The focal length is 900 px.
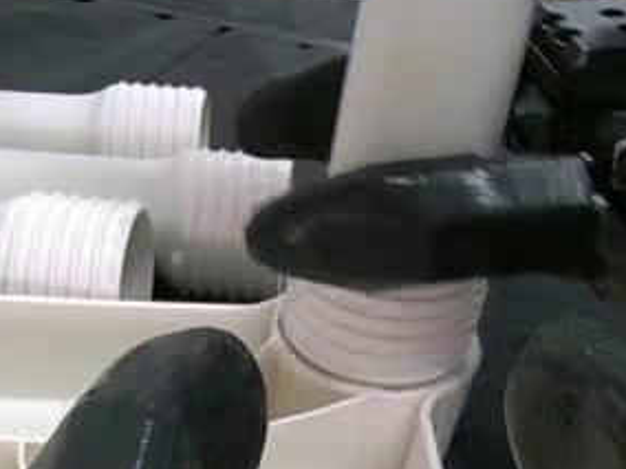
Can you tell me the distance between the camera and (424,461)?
20.5 cm

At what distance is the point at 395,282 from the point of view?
0.185m

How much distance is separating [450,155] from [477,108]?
0.036 ft

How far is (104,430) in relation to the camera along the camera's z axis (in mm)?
72

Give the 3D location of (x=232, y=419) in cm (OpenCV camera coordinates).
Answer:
(-0.8, 1.8, 8.6)

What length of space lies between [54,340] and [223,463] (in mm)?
161

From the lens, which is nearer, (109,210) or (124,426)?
(124,426)

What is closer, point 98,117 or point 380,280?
point 380,280

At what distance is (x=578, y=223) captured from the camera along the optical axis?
186 mm

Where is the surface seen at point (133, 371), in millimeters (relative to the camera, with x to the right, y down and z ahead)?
(-17, 13, 82)

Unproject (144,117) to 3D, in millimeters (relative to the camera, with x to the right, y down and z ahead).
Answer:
(-62, -42, 334)

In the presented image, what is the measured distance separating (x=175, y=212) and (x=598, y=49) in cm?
14.4

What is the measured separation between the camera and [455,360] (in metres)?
0.219

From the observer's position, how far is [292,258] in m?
0.187

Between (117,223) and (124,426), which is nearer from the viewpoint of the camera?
(124,426)

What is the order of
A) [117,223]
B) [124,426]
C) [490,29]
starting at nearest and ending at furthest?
[124,426] < [490,29] < [117,223]

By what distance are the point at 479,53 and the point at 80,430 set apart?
13.1 centimetres

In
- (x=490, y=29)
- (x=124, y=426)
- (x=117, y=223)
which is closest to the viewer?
(x=124, y=426)

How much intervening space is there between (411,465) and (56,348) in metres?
0.098

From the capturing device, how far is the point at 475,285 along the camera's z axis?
0.694 feet

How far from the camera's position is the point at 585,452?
0.079 m

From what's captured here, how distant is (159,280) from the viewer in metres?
0.298
